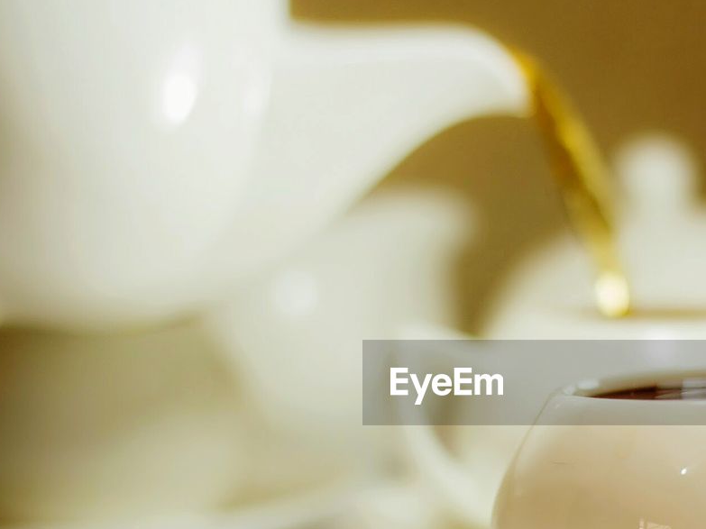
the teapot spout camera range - 51.6 centimeters.
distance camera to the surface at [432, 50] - 52.6 centimeters.
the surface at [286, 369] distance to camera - 64.5 centimeters.
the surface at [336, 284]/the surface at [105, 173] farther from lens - The surface at [336, 284].
